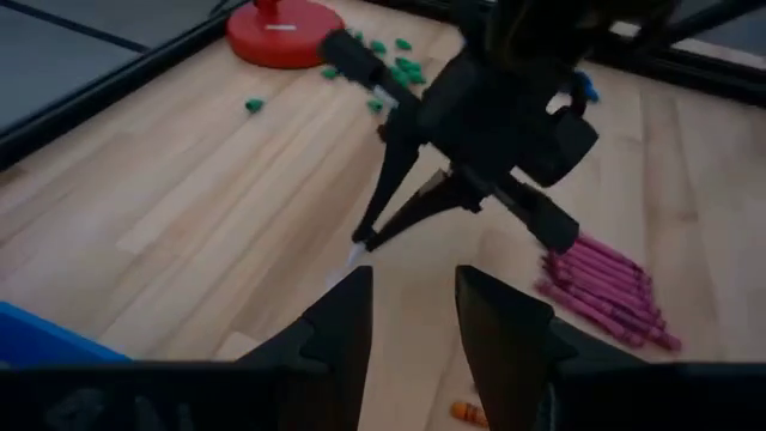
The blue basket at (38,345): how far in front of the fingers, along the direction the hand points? 65 millimetres
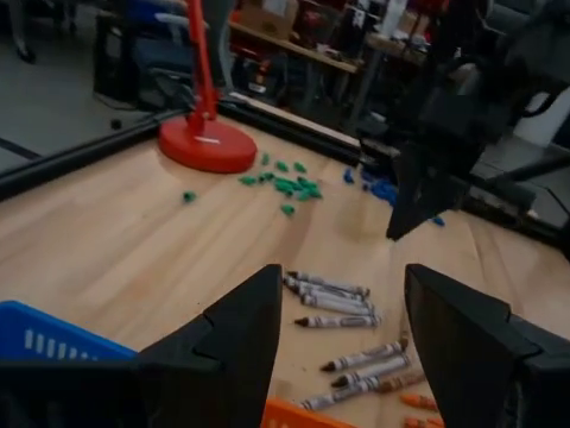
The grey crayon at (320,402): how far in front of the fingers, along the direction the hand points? 127 millimetres
